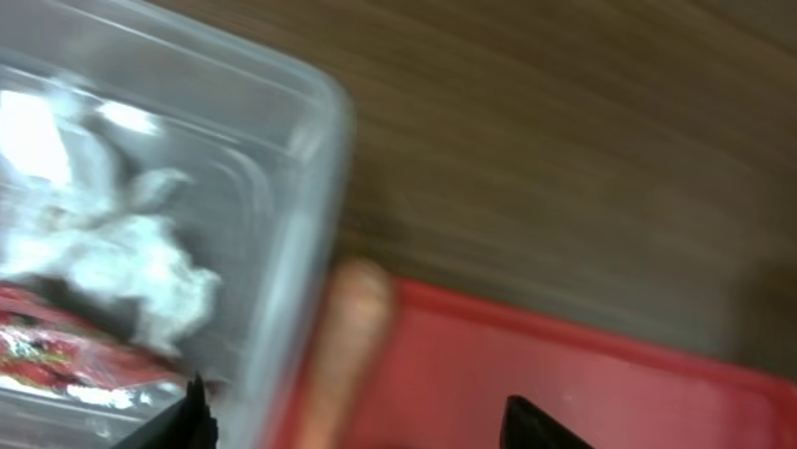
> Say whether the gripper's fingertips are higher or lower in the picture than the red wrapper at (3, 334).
lower
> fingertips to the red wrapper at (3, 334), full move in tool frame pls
left by 6.8 inches, down by 2.4 inches, forward by 4.4 inches
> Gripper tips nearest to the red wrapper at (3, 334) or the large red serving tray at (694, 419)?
the red wrapper
